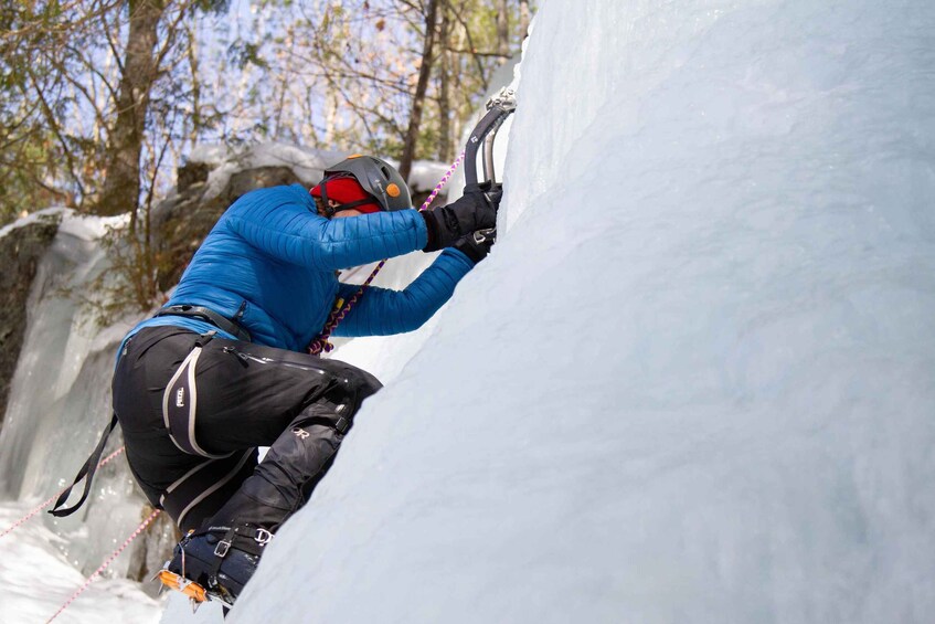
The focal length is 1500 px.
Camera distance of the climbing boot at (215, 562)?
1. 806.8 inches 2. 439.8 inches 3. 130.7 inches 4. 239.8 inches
3.
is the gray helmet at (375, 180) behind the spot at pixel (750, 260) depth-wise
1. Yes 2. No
1.
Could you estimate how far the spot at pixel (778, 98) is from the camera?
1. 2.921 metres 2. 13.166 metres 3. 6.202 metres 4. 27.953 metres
1.
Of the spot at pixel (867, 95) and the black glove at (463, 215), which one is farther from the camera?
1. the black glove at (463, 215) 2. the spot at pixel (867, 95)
1.
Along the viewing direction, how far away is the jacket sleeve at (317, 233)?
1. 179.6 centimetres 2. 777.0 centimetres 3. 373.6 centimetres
3.
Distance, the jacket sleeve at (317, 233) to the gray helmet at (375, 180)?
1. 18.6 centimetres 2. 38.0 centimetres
2.
